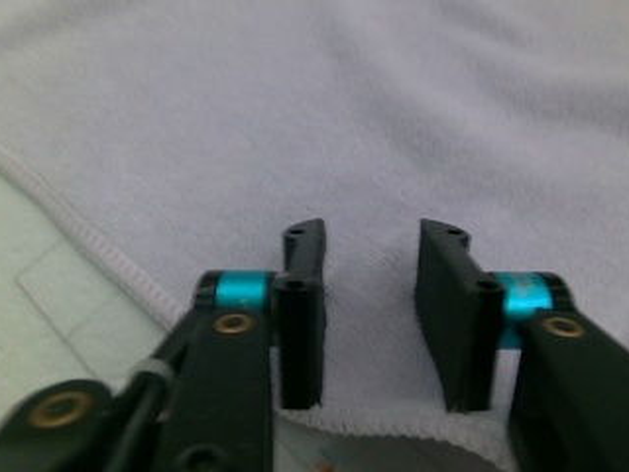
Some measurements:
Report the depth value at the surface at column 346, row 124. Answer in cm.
12.5
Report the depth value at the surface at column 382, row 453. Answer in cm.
8.2
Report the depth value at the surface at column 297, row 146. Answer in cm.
12.1
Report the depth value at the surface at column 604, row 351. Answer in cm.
6.2
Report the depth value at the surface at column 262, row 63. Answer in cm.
13.7
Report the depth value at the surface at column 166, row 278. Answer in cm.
9.8
